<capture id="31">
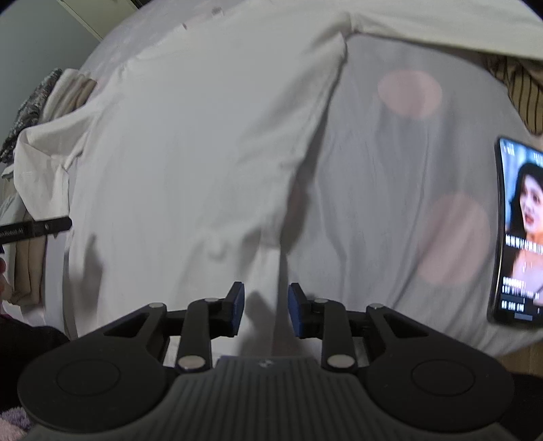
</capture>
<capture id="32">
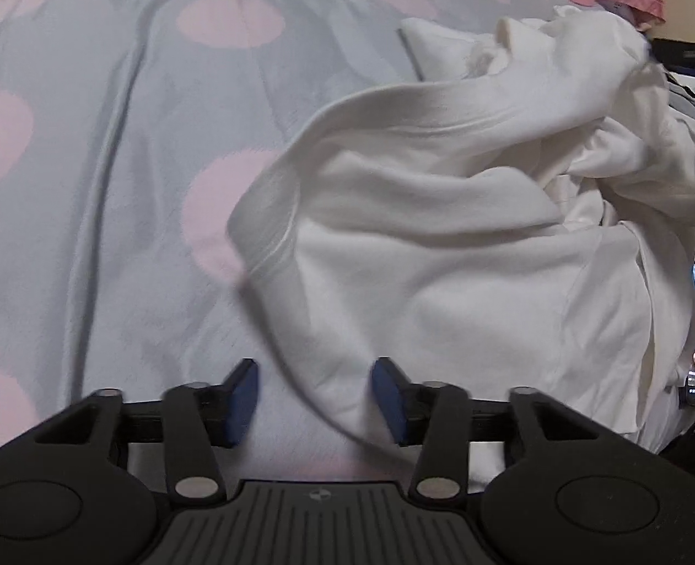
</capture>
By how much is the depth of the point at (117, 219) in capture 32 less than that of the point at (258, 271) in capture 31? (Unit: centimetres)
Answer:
3.1
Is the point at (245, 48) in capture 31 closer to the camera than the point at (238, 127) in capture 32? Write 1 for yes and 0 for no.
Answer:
0
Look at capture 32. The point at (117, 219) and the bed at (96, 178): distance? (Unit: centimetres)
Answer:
2.4
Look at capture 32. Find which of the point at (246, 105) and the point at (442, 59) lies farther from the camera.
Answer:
point at (442, 59)
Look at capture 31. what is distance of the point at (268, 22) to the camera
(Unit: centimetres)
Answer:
29.0
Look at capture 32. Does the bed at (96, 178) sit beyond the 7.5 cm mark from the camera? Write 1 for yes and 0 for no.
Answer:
1
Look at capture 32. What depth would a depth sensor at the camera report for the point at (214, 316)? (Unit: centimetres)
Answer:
15.6
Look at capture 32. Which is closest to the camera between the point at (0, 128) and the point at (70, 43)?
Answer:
point at (0, 128)
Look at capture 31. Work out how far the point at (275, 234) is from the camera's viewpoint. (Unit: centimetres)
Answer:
18.6
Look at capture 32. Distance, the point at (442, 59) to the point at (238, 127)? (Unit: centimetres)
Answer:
15.3
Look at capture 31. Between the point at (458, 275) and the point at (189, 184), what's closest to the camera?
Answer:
point at (458, 275)
